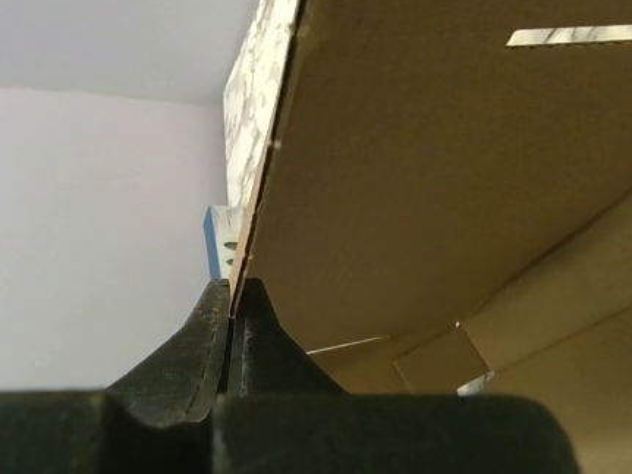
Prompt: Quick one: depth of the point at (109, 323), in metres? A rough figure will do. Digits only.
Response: 0.74

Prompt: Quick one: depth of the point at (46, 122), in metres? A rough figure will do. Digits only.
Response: 0.80

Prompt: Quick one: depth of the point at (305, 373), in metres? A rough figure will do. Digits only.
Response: 0.09

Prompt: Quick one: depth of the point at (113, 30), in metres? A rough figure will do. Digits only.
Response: 0.73

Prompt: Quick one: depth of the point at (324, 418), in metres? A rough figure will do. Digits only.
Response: 0.03

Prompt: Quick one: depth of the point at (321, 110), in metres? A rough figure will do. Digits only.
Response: 0.10

